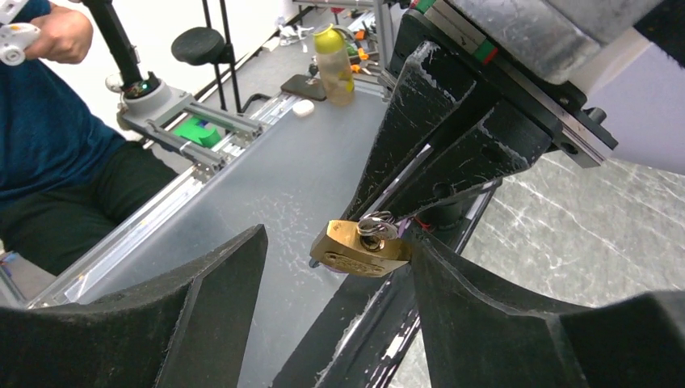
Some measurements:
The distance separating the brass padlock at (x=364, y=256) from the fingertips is 0.7 in.
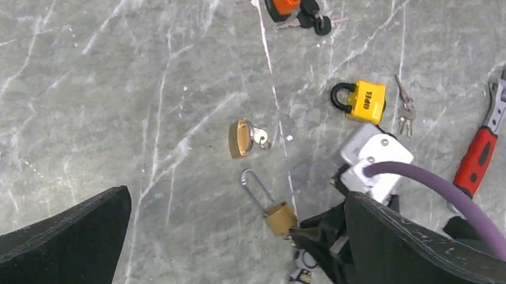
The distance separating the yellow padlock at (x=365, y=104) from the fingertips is 13.0 in.
